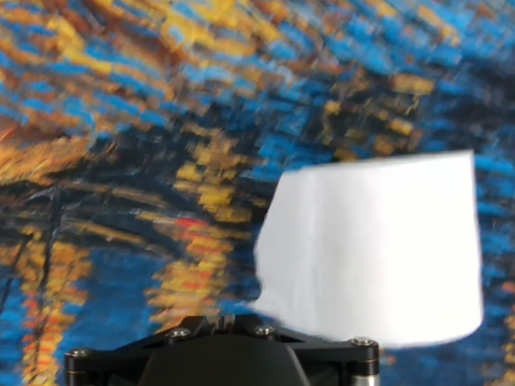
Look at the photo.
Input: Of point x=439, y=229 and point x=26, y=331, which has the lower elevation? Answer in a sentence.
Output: Point x=26, y=331 is lower.
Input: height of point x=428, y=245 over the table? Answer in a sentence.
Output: Its height is 0.101 metres.
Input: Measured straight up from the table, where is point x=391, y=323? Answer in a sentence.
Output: Its height is 0.103 metres.
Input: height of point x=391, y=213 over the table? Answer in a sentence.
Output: Its height is 0.101 metres.
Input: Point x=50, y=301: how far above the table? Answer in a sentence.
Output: Its height is 0.000 metres.
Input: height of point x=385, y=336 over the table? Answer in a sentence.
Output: Its height is 0.102 metres.
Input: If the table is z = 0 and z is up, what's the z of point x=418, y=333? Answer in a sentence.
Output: Its height is 0.105 metres.
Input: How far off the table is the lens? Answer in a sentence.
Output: It's 0.390 metres up.
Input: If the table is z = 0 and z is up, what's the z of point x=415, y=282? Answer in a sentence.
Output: Its height is 0.103 metres.
